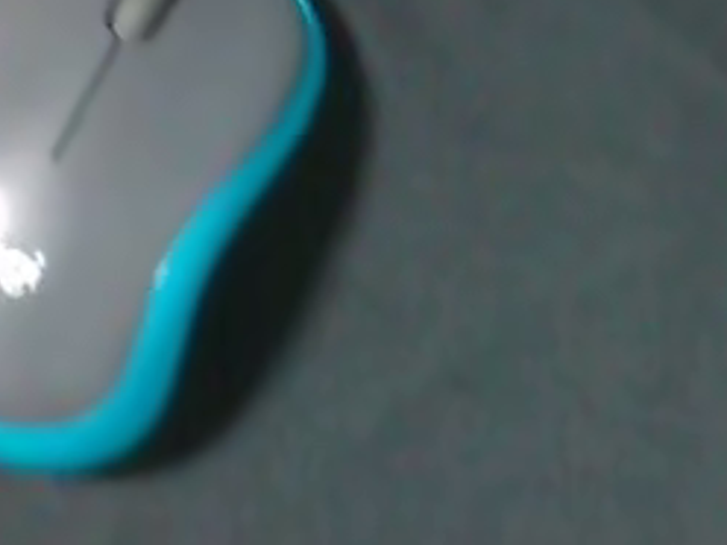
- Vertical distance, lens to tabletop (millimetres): 322
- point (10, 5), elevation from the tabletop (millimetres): 32
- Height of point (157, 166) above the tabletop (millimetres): 38
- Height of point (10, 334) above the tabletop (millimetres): 39
